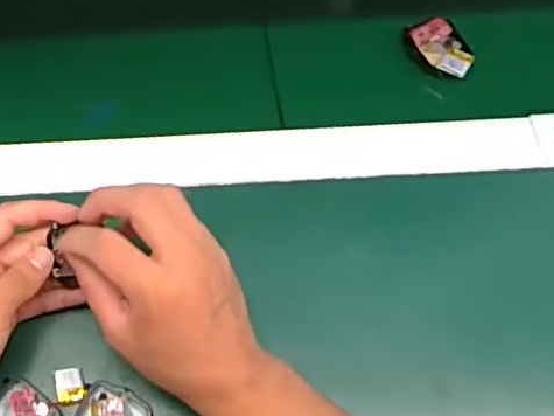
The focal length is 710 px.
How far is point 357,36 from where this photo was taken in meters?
0.59

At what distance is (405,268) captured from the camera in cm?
51.6

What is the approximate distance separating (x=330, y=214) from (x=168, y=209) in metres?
0.17

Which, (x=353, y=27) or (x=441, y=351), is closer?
(x=441, y=351)

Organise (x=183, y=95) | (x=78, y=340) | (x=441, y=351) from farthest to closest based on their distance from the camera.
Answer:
(x=183, y=95), (x=441, y=351), (x=78, y=340)

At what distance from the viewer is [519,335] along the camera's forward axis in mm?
513

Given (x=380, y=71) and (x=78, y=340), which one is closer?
(x=78, y=340)

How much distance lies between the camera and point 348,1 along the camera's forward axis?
1.01 m

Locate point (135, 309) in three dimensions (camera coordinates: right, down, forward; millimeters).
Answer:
(-75, 53, 371)

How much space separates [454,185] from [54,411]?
1.018 ft

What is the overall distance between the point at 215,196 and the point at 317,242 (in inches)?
3.04

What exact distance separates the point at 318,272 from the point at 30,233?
0.20 meters

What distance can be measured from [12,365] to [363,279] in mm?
241

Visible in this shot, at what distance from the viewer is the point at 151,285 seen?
367 millimetres

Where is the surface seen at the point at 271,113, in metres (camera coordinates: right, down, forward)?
(-0.007, -0.070, 0.548)

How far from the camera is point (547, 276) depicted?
0.53 meters

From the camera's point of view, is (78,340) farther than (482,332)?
No

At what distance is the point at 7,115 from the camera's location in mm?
533

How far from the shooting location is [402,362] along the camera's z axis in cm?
49.4

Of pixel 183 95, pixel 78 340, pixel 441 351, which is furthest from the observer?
pixel 183 95

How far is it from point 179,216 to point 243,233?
0.427 feet

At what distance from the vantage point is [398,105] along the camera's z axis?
1.869ft

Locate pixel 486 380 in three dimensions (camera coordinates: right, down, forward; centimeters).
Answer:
(12.6, 10.8, 49.8)
